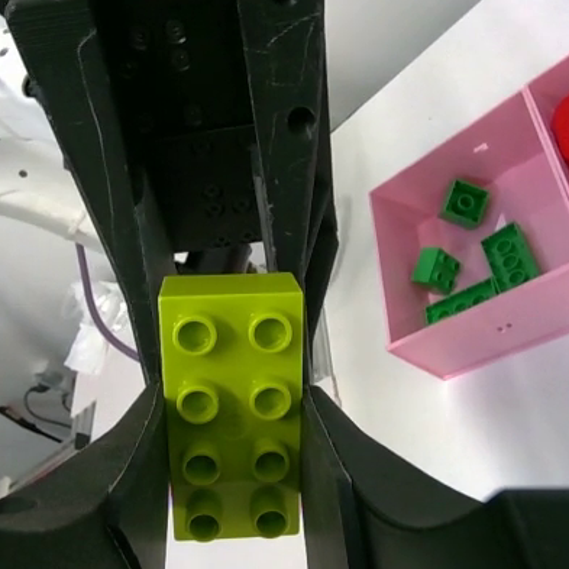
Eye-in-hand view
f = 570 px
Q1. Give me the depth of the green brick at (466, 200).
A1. 48.7 cm

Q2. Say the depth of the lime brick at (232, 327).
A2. 12.5 cm

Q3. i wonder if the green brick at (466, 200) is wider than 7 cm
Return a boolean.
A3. false

